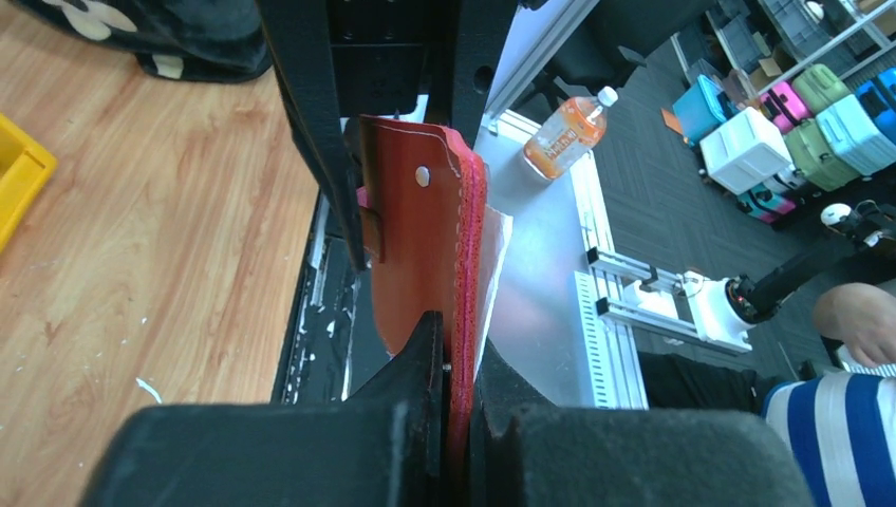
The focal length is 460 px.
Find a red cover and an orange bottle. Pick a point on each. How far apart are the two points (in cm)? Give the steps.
Red cover: pixel (421, 219), depth ≈ 14.2 cm
Orange bottle: pixel (567, 136), depth ≈ 84.3 cm
Gap across the image ≈ 30.4 cm
Depth gap = 84.3 − 14.2 = 70.1 cm
Straight-line distance = √(gap across the image² + depth gap²) = √(30.4² + 70.1²) = 76.4 cm
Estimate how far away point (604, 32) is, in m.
2.342
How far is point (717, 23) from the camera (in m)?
4.418
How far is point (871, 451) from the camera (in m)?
0.772
